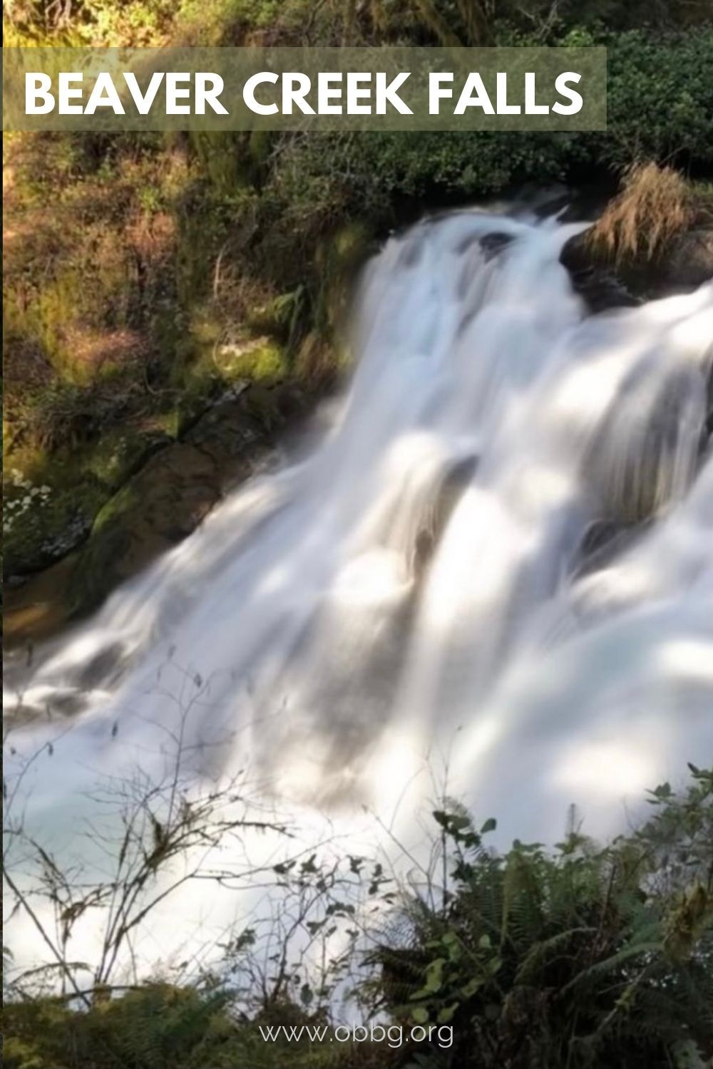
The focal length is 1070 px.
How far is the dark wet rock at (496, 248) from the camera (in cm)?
761.3
